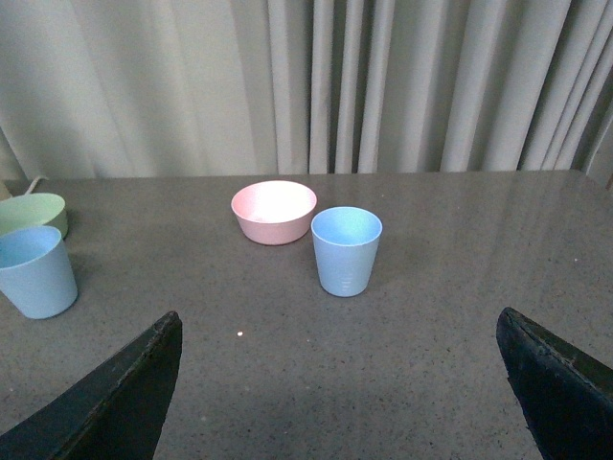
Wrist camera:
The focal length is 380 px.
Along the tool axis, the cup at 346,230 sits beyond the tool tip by 13 inches.
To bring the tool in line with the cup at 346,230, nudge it right.
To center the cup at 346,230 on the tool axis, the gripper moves 1 inch right and 6 inches down.
